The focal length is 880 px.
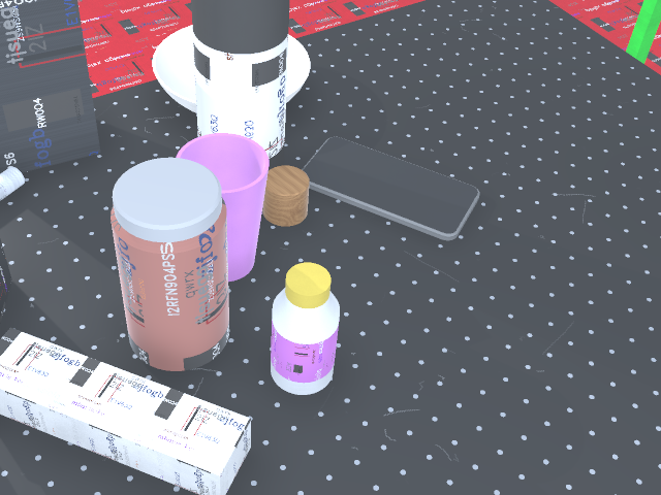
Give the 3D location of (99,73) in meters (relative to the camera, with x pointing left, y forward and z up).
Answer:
(0.581, 2.207, 0.438)

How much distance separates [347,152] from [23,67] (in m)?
0.292

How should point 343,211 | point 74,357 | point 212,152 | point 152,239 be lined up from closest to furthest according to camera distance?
point 152,239 → point 74,357 → point 212,152 → point 343,211

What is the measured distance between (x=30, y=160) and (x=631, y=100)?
60.7 cm

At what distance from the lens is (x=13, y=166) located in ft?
2.530

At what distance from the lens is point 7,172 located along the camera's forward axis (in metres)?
0.752

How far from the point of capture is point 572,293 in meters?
0.722

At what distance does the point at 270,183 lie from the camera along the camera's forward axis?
0.737m

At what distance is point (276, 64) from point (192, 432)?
29.7 cm

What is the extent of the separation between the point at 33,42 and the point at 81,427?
0.319m

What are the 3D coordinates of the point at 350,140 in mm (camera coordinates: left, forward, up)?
(-19, 844, 103)

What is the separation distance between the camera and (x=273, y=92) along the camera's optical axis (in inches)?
27.87

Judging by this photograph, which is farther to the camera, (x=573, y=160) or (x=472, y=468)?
(x=573, y=160)

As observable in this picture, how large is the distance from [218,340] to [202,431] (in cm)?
8.7

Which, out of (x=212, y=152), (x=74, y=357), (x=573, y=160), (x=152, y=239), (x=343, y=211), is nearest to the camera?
(x=152, y=239)

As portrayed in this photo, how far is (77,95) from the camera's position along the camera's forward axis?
2.471ft

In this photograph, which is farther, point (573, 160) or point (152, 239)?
point (573, 160)

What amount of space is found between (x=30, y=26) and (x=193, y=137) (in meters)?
0.190

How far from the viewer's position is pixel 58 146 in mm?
779

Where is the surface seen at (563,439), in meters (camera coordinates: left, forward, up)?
(-0.165, 0.621, -0.137)

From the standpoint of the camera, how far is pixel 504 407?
637mm

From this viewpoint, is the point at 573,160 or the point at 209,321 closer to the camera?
the point at 209,321

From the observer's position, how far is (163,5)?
8.052 feet
